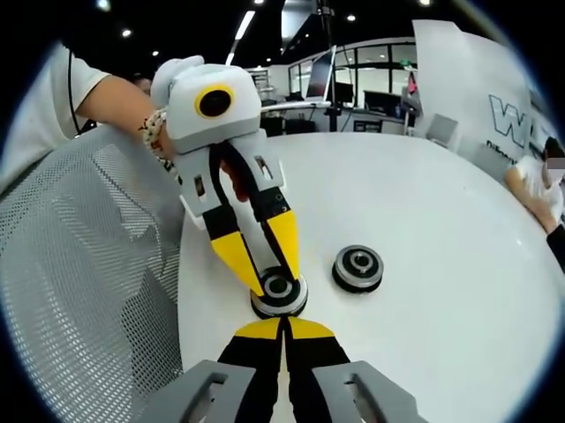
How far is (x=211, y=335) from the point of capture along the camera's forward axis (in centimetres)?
11.4

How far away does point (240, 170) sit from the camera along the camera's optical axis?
149 millimetres

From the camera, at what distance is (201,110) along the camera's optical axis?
0.101 m

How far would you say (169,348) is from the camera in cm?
11.6

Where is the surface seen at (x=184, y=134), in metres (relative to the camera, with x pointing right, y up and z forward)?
(-0.073, 0.067, 0.111)

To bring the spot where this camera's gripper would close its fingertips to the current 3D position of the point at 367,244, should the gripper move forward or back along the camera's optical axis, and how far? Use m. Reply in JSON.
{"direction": "forward", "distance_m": 0.056}

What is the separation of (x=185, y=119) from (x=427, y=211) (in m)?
0.320

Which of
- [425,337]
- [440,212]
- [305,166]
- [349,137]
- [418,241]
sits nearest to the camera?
[425,337]

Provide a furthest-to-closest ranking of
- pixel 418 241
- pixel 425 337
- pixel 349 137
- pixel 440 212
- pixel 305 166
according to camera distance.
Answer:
pixel 349 137 → pixel 305 166 → pixel 440 212 → pixel 418 241 → pixel 425 337

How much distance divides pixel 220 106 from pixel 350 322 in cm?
18.4

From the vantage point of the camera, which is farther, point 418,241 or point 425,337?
point 418,241

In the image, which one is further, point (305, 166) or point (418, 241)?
point (305, 166)

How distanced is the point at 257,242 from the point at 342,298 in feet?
0.329

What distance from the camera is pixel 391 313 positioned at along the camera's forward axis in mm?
121

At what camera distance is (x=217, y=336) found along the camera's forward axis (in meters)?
0.114

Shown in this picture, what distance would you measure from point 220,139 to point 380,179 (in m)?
0.284

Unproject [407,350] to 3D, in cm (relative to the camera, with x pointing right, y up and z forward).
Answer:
(9.2, -9.4, 9.3)

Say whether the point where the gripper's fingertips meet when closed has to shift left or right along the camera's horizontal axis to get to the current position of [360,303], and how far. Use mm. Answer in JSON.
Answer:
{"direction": "right", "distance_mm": 57}

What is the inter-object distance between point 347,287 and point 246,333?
3.42 inches

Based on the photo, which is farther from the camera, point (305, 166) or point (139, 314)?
point (305, 166)

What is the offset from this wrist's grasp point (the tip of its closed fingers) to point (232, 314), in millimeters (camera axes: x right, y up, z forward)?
(-44, -8, 4)

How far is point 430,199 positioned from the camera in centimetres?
25.2

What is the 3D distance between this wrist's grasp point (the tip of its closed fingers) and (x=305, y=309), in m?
0.014

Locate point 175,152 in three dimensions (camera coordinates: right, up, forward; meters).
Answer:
(-0.091, 0.061, 0.129)

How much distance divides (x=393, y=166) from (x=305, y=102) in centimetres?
40.4

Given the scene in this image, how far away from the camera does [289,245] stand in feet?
0.429

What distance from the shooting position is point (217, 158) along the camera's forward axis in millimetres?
149
